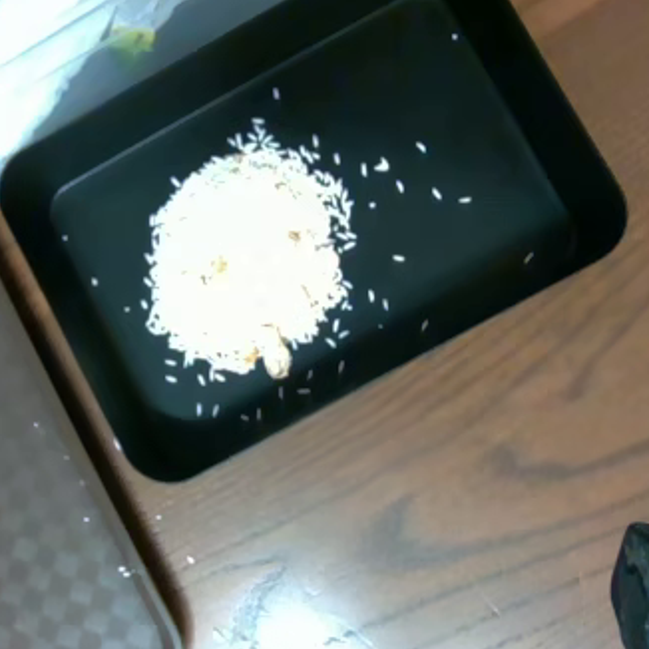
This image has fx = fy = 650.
Looking at the image, is the black tray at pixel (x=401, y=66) situated on the gripper's left or right? Reply in plain English. Right for the black tray.
how far do I still have to push forward to be even with the black tray
Give it in metres. Reply in plain English. About 0.311 m along the axis.
image from the wrist: is it up or down to get on the black tray
Reply in plain English. Direction: up.
